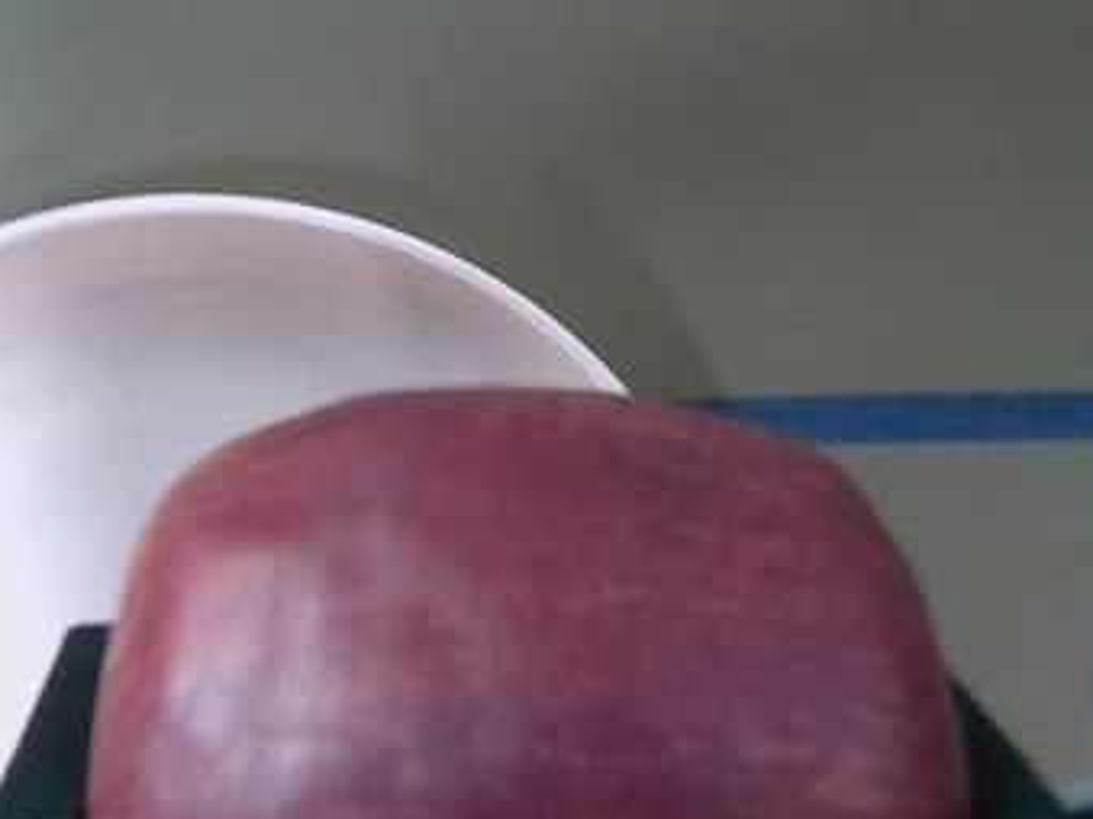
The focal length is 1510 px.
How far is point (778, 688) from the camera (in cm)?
11.5
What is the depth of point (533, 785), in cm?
10.7
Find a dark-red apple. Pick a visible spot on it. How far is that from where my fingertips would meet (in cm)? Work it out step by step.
Where the fingertips would meet: pixel (485, 695), depth: about 15.9 cm
Dark-red apple: pixel (527, 778), depth: about 10.7 cm
Ahead = object depth - fingertip depth = 10.7 - 15.9 = -5.2 cm
Right of the fingertips: about -0.1 cm
Down from the fingertips: about -0.7 cm
Total distance = sqrt(ahead^2 + right^2 + down^2) = sqrt((-5.2)^2 + (-0.1)^2 + (-0.7)^2) = 5.2 cm
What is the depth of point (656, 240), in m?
0.283
